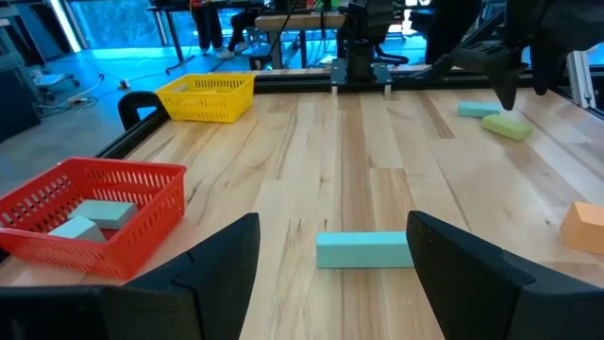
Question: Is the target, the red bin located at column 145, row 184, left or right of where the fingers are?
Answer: Should be left.

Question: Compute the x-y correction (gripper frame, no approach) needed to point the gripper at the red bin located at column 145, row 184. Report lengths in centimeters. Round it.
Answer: The gripper should go 18 cm left and 7 cm down.

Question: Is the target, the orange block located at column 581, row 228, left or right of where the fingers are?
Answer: Should be right.

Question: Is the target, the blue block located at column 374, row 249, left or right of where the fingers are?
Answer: Should be right.

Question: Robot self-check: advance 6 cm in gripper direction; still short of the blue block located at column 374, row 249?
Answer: Yes

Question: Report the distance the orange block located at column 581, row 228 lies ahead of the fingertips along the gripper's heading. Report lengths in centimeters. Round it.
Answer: Looks like 13 cm.

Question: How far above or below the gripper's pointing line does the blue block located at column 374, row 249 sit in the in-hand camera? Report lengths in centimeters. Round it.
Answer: Nudge it 9 cm down.

